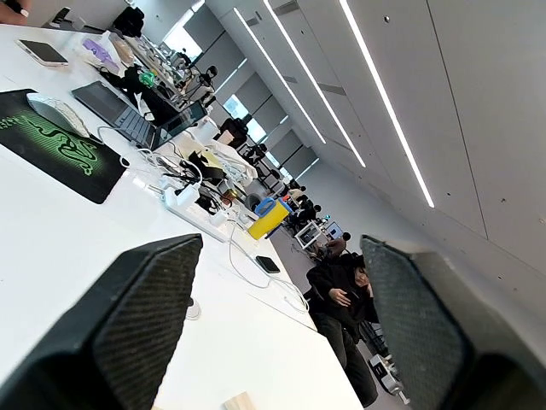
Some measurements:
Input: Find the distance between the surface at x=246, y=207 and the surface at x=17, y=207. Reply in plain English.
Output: Best guess: 41.6 in.
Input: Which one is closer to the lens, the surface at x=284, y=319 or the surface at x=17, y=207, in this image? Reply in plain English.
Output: That would be the surface at x=17, y=207.
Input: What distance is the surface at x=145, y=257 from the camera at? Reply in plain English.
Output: It's 2.7 in away.
